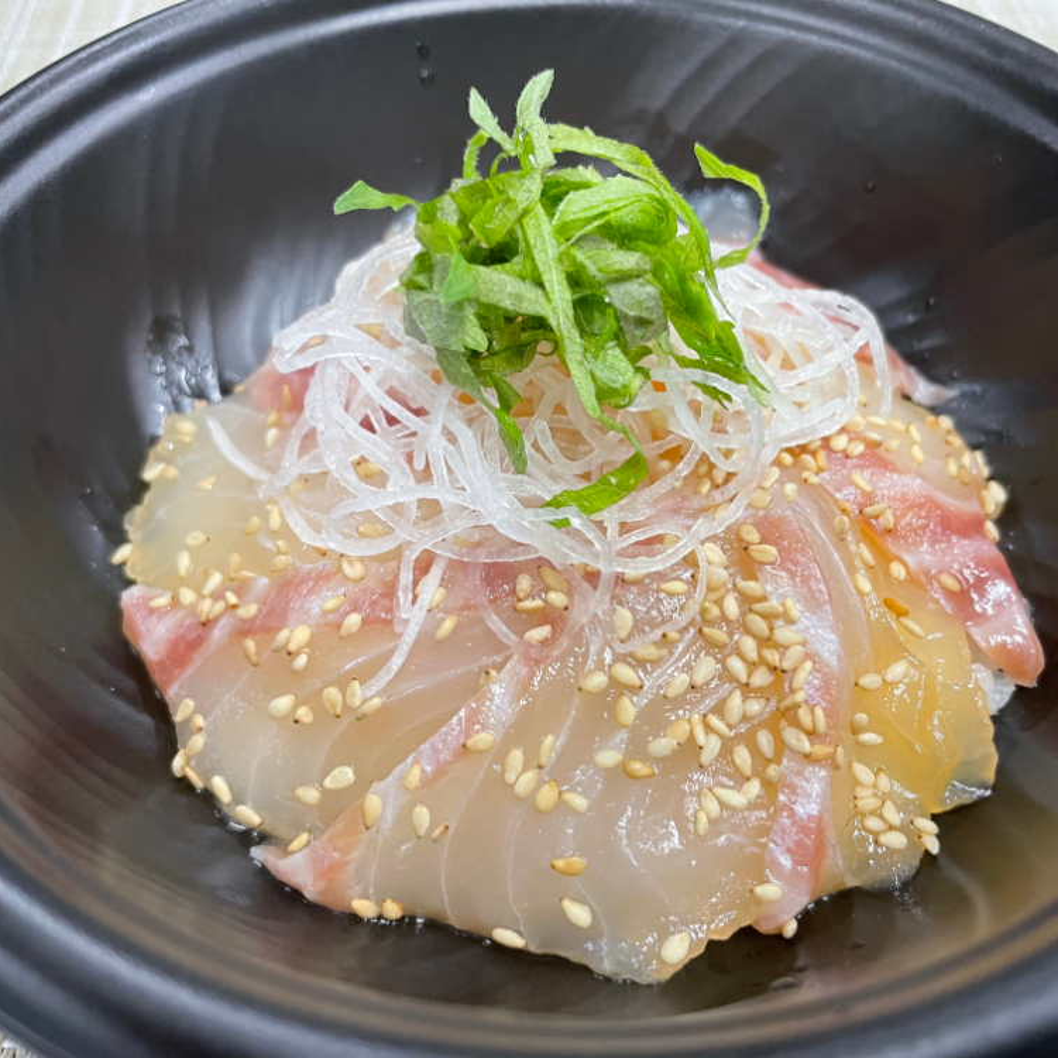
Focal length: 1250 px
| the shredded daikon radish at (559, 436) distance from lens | 152 millimeters |
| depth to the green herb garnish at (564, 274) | 135 millimeters |
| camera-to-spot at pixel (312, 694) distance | 147 millimeters |
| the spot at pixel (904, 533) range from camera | 156 millimeters |
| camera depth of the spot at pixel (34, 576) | 155 millimeters |
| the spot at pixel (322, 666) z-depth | 148 millimeters |
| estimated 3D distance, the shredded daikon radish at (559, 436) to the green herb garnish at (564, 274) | 23 millimeters |
